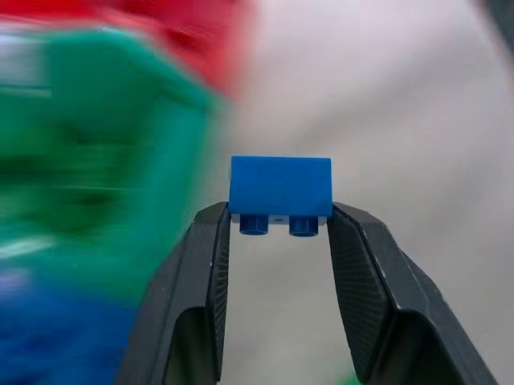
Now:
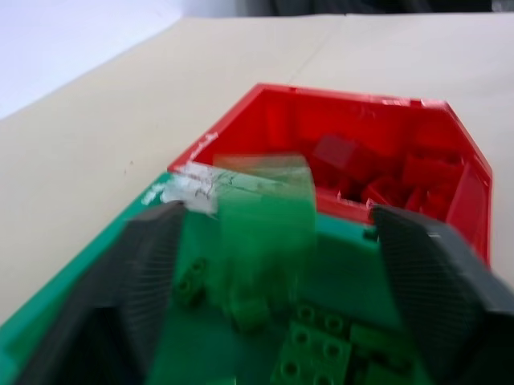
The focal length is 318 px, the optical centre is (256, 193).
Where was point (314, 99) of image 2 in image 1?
out of view
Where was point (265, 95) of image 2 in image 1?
out of view
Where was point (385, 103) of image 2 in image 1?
out of view
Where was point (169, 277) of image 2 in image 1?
on the gripper
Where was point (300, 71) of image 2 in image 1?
out of view
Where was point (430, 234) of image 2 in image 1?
on the gripper
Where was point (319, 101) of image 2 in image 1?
out of view
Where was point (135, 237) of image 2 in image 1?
on the gripper
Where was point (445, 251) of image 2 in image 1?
on the gripper
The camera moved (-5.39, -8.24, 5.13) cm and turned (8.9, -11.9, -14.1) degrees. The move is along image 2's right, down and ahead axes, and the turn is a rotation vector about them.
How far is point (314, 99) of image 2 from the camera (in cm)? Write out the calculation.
Match in image 1: out of view, so can't triangulate
Depth by eye: about 24.3 cm
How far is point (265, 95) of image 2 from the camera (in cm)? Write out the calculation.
Match in image 1: out of view, so can't triangulate
Depth by eye: about 26.2 cm
